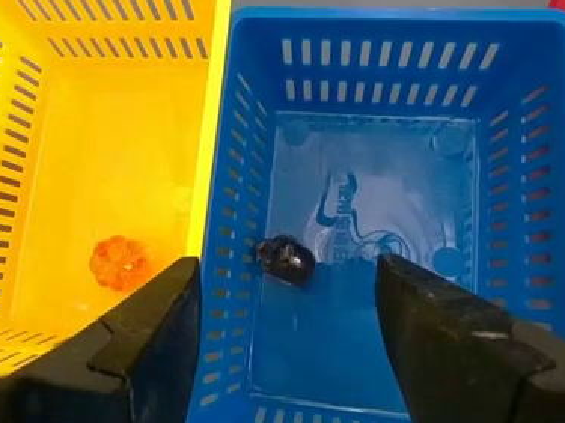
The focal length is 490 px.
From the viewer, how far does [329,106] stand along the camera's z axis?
0.692ft

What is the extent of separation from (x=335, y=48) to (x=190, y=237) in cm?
8.6

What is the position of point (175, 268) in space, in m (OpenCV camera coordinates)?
(-0.022, 0.011, 0.098)

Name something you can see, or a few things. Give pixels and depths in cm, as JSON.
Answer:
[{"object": "blue basket", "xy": [401, 220], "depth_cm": 20.6}, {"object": "dark trinket", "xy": [285, 258], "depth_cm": 19.2}]

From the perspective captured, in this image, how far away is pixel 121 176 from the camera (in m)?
0.22

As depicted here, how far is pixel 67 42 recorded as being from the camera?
0.21 m

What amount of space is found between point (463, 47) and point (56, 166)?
178mm

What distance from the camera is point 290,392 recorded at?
0.641 feet

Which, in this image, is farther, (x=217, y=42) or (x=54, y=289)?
(x=54, y=289)

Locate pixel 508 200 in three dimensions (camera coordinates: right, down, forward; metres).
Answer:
(0.081, -0.004, 0.183)

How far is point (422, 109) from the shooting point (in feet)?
0.68

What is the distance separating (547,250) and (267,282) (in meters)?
0.10

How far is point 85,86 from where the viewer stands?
0.754 feet

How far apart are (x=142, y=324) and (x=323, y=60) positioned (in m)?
0.14

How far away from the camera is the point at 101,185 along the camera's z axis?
21.8 cm

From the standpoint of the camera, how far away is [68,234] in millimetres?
215

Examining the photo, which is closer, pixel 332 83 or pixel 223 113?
pixel 223 113

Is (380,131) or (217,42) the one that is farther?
(380,131)
